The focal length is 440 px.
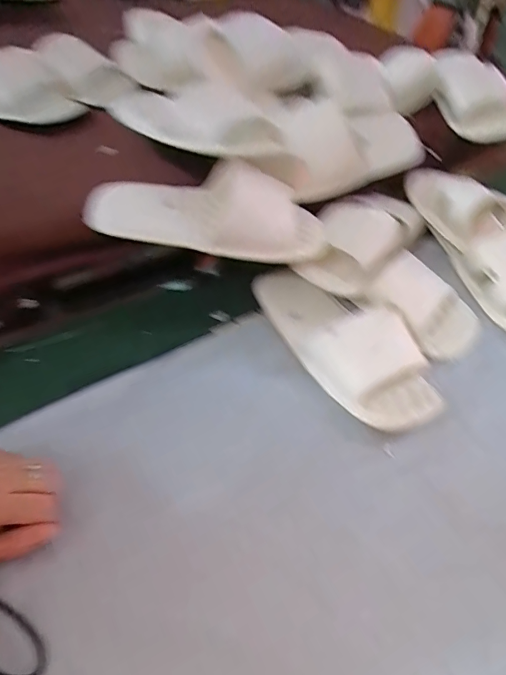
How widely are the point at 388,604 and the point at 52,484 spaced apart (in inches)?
10.46

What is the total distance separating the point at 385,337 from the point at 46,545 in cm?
33.2

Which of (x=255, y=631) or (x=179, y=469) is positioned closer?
(x=255, y=631)

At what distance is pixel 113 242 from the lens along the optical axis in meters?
0.42

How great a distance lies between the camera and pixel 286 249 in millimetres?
447

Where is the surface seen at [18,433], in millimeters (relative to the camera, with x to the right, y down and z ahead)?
(-205, 84, 381)

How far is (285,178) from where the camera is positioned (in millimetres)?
464

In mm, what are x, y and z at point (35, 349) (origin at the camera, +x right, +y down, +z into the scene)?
(-226, 12, 455)

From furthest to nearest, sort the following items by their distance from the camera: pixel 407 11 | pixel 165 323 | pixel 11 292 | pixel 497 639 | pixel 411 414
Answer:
pixel 407 11 > pixel 165 323 > pixel 11 292 > pixel 411 414 > pixel 497 639

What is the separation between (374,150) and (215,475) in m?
0.44

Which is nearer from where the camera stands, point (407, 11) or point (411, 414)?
point (411, 414)

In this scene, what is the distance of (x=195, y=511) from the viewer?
35.4cm

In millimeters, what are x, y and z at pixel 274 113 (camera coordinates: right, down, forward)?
(25, -256, 499)

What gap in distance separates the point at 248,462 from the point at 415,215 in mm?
391

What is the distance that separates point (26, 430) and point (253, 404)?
0.20 metres

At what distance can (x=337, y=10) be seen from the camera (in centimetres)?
107.4

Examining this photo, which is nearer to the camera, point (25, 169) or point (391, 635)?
point (391, 635)

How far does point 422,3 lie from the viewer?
3.387ft

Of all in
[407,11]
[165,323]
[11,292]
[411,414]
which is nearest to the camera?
[411,414]

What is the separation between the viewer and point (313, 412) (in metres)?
0.41

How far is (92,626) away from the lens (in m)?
0.30

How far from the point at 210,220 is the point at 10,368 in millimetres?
254

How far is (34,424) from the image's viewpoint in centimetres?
38.7
